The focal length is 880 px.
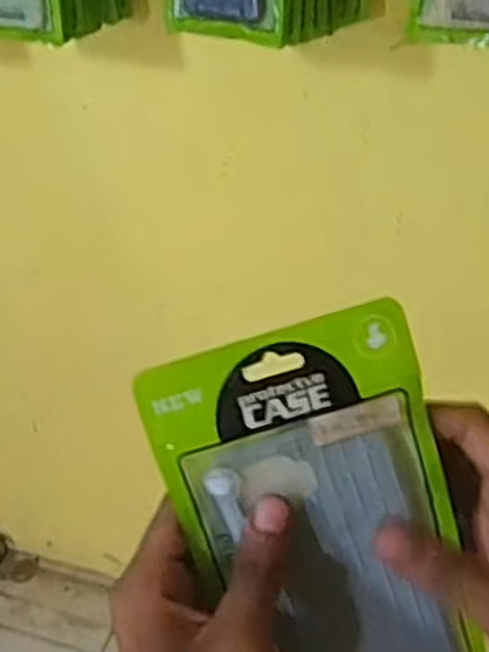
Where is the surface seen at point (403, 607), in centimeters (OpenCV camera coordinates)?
(7.1, 12.5, 38.2)

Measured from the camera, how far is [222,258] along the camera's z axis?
117.6 cm

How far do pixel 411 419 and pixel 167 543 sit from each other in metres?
0.11

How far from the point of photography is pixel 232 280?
1202 millimetres

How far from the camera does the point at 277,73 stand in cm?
96.7

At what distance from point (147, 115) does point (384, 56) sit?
1.027 feet

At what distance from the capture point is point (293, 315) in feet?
3.88

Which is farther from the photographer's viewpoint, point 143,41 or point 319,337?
point 143,41

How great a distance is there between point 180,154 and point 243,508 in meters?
0.79

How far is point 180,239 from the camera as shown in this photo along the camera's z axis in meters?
1.19

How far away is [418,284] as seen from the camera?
107.5 centimetres

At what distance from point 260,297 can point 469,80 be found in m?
0.42

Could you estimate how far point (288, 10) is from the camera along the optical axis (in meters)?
0.74

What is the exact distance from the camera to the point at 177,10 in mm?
779

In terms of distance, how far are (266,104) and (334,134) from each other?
0.08m

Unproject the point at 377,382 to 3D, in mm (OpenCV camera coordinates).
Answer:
(55, 24, 357)

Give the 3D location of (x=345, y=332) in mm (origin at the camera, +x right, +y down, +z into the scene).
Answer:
(41, 3, 356)

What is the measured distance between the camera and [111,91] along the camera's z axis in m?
1.07

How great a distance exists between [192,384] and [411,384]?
9.0 centimetres
